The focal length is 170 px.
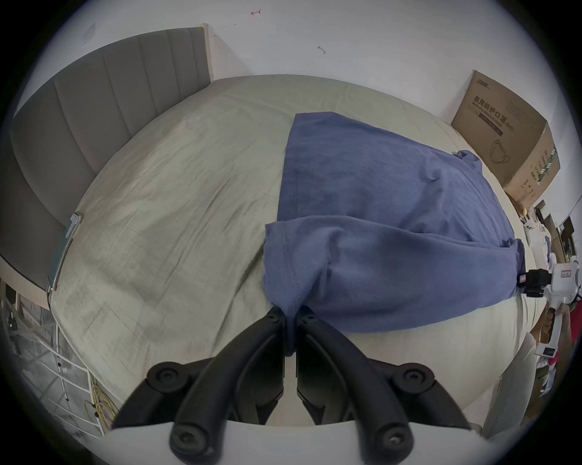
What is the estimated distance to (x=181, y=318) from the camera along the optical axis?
0.383 feet

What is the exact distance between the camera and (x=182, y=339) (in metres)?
0.11

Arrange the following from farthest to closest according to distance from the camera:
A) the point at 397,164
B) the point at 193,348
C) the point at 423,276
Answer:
the point at 397,164 > the point at 423,276 > the point at 193,348

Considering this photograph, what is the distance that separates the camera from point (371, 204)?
0.19 metres

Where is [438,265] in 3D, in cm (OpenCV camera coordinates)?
(16.4, 3.5, 14.4)

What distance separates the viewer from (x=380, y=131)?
29.8 centimetres

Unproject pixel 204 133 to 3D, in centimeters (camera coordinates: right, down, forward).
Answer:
(-16.6, -19.2, 26.8)

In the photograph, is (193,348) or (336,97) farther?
(336,97)

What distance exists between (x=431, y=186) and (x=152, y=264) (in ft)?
1.32

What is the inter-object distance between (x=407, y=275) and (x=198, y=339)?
7.81 inches

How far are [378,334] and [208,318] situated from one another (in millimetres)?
148

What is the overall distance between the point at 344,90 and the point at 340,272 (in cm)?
71.9

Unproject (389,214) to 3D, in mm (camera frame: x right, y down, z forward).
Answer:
(117, -23, 184)

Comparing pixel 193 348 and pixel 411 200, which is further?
pixel 411 200

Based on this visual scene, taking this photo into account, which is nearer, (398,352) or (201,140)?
(398,352)

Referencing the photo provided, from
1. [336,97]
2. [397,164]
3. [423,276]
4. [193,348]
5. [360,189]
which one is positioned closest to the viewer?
[193,348]

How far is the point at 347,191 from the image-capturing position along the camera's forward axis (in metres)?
0.20

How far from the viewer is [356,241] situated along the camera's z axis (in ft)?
0.51

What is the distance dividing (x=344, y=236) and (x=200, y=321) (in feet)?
0.48

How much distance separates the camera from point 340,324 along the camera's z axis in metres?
0.13

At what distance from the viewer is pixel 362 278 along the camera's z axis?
0.14m

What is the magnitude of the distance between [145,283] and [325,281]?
175mm

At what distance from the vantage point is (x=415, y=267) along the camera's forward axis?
145 mm
